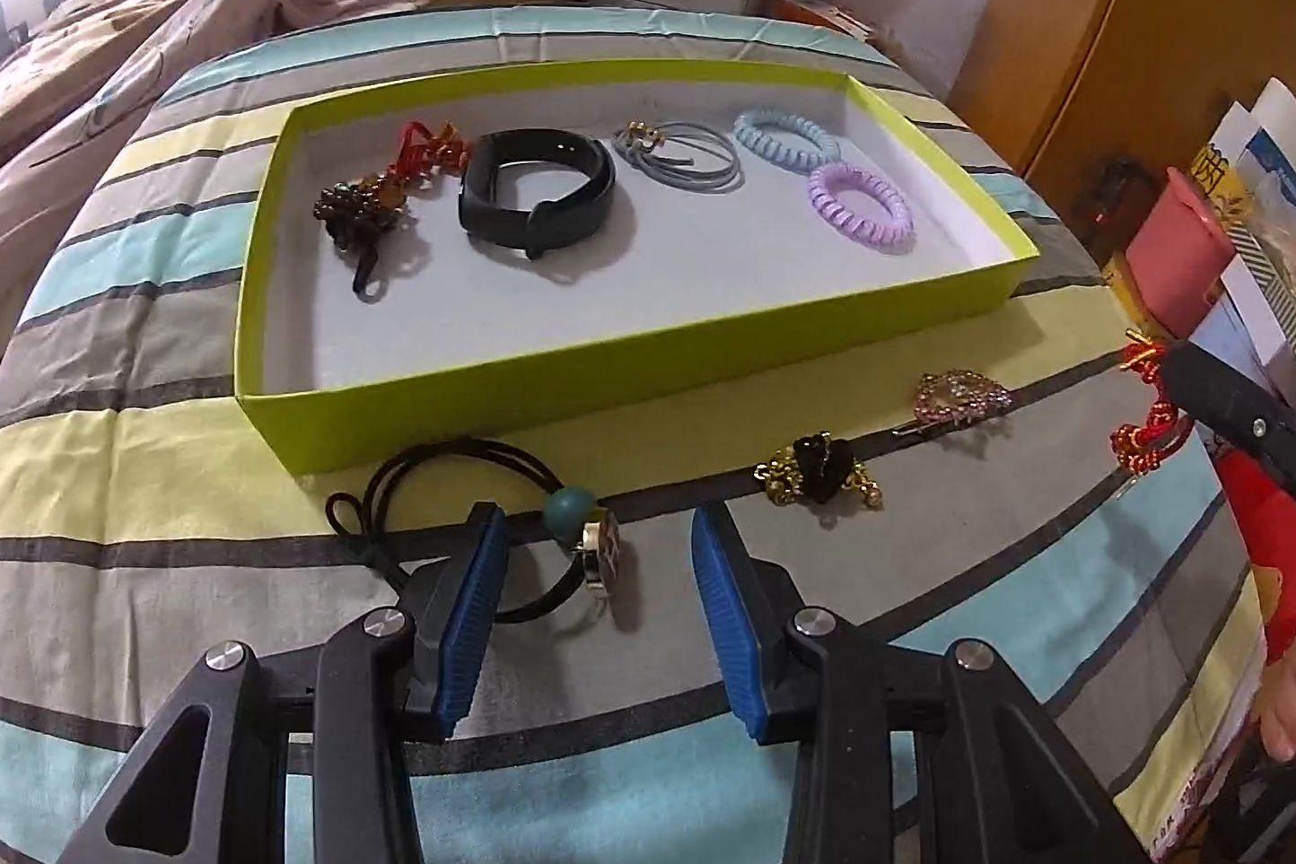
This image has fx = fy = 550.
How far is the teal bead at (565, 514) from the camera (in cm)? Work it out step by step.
Physical size ≈ 1.3 cm
Edge pixels: (554, 537), (580, 487)
Size in the image = √((580 − 554)² + (537 − 487)²) = 56 px
Depth = focal length × physical size / size in the image = 550 × 1.3 / 56 = 12.8 cm
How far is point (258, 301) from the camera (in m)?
0.126
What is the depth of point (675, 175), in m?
0.211
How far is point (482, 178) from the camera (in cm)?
17.3
